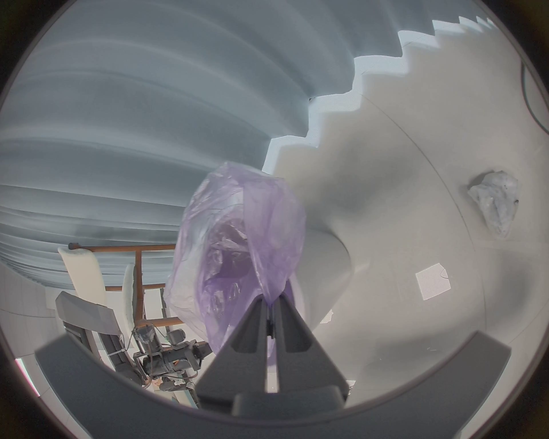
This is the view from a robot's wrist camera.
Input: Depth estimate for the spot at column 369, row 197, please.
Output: 0.285 m
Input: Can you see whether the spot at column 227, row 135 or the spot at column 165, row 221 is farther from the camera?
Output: the spot at column 165, row 221
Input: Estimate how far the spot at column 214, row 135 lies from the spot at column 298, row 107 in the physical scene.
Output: 0.231 m
